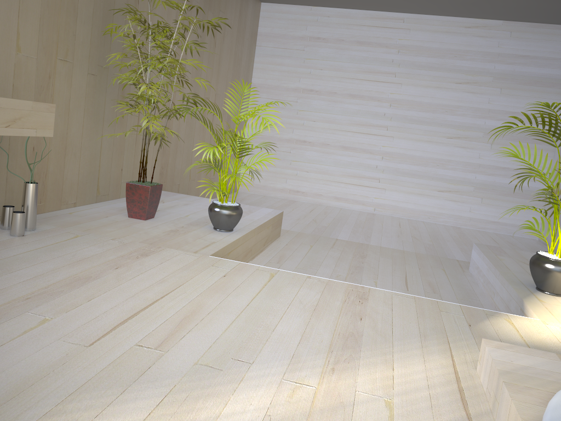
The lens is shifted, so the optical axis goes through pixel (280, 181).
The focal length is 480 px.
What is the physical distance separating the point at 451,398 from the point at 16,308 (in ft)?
5.21

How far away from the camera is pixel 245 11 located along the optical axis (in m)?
6.98

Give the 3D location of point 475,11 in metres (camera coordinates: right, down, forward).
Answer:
(2.68, -2.32, 6.65)

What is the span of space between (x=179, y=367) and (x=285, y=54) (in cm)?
660

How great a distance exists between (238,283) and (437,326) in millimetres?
973

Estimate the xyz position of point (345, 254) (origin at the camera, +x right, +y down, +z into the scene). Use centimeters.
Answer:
(61, 68, 453)

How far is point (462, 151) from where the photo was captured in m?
7.13

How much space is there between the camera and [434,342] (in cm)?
203

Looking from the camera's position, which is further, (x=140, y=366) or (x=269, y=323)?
(x=269, y=323)

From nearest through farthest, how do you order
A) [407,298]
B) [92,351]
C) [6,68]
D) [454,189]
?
[92,351] < [407,298] < [6,68] < [454,189]

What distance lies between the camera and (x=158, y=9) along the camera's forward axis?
15.0 feet

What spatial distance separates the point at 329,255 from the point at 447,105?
151 inches

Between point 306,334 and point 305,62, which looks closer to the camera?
point 306,334

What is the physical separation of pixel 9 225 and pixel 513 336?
9.16ft

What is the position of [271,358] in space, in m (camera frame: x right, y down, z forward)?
(-0.03, 0.62, 1.70)

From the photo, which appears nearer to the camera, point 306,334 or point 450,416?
point 450,416

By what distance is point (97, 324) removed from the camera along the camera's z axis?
5.86ft

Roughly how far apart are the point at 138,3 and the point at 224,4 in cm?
211

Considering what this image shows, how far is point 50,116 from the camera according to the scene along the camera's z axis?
2581 millimetres

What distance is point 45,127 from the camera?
2555mm

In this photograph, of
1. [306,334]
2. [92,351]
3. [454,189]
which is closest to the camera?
[92,351]

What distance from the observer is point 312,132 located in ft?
25.0

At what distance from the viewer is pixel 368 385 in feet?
5.24
